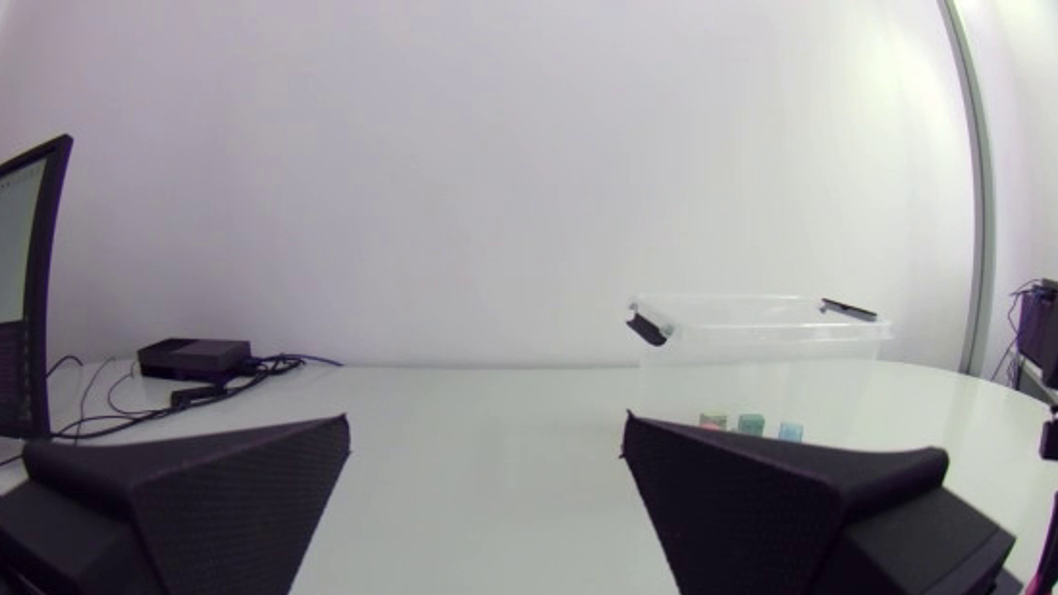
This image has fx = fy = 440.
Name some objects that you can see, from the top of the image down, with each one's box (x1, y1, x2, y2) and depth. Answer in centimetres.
- clear plastic bin: [632, 295, 892, 443], 33.7 cm
- small colored cube: [738, 414, 765, 435], 35.1 cm

